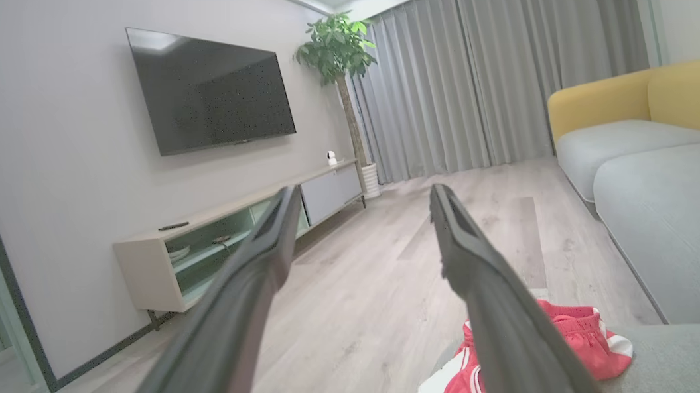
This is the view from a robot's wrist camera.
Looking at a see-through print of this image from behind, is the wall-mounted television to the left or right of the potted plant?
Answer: right
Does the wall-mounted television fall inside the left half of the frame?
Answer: yes
